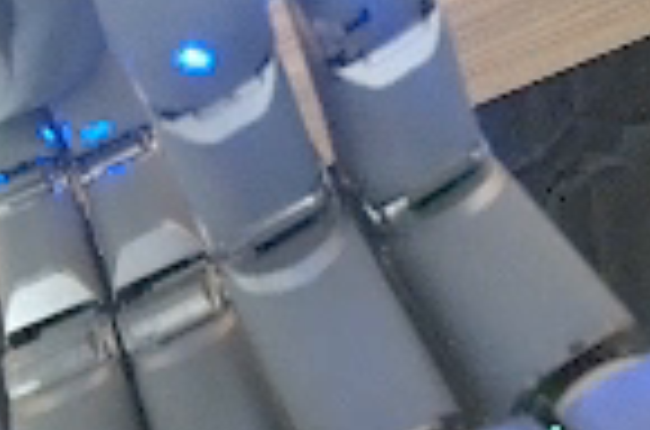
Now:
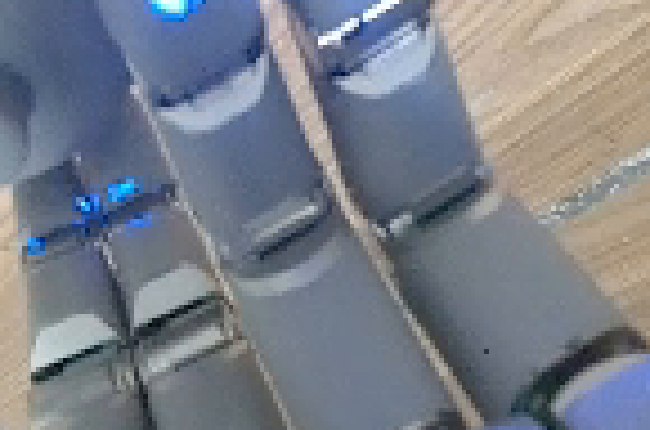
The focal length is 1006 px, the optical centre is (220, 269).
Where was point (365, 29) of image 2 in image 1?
moved
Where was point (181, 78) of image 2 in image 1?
moved
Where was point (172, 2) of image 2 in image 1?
moved
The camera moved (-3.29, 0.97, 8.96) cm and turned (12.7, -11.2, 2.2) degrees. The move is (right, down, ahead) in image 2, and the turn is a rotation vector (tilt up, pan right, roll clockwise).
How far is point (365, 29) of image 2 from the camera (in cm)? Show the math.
Match in image 1: it moved, so can't triangulate
Estimated depth: about 10.6 cm
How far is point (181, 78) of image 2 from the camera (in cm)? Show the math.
Match in image 1: it moved, so can't triangulate
Estimated depth: about 10.6 cm
